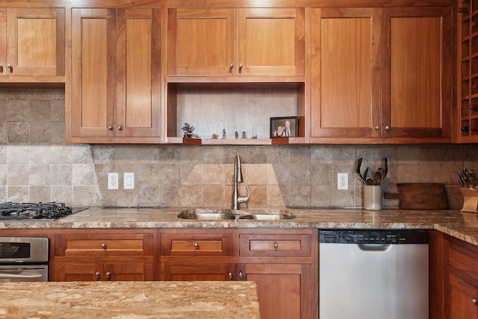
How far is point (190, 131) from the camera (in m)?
2.859
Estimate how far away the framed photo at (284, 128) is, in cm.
286.3
